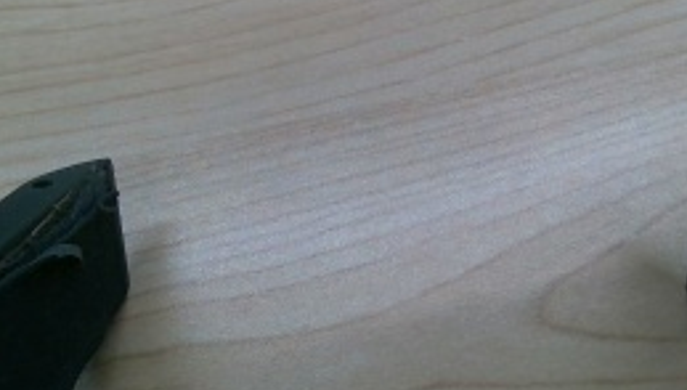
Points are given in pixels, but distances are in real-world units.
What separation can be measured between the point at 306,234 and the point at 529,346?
0.041 m

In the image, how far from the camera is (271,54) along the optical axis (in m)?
0.115

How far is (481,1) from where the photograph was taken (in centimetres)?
11.9

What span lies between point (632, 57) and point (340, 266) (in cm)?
7.2

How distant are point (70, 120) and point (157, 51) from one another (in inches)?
0.85

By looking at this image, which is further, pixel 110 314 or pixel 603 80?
pixel 603 80

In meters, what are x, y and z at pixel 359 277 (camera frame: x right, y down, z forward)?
(0.003, 0.014, 0.099)

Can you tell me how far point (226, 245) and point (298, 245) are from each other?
1.3cm

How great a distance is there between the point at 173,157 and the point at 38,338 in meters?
0.046

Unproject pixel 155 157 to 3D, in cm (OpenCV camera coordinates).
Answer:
(-3.5, -0.7, 10.7)

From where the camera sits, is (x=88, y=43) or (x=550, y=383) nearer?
(x=550, y=383)

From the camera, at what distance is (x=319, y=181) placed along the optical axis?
0.344 feet

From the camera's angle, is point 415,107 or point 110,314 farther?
point 415,107

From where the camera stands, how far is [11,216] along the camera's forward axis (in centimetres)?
7.0

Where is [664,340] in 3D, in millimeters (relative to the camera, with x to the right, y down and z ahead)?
(52, 24, 94)

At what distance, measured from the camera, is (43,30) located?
118 mm

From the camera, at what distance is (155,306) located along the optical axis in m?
0.097

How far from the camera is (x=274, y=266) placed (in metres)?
0.100

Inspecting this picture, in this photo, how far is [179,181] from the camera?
10.5 cm

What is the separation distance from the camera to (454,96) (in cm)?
11.1

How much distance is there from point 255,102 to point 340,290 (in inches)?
1.58
